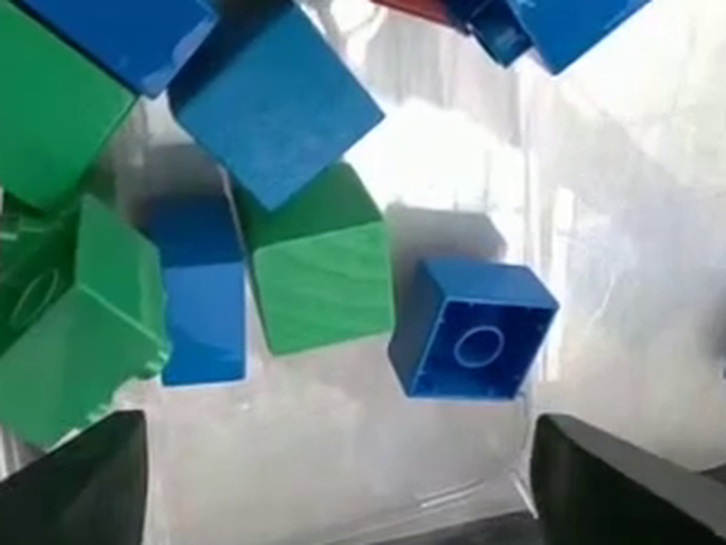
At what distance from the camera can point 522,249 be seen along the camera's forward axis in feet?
0.73

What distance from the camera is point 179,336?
0.546 ft

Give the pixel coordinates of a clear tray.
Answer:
(297, 536)

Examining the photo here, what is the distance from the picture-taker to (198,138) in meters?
0.14

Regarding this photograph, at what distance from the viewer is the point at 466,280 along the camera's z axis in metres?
0.20

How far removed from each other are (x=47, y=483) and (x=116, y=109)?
0.08m

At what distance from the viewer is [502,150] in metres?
0.20

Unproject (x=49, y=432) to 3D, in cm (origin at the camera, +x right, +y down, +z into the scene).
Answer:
(-5.6, 2.8, 13.2)

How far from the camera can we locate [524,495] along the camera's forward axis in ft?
0.93

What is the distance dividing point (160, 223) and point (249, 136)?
3.5 centimetres

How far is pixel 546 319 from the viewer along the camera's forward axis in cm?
19.8

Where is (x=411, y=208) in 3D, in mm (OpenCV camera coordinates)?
(12, -16, 207)

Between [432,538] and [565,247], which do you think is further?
[432,538]

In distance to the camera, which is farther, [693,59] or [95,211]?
[693,59]

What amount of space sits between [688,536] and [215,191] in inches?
5.23

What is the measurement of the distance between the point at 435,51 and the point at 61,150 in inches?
3.55

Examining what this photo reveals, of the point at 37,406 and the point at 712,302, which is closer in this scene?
the point at 37,406

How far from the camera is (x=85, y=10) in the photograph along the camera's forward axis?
0.411ft
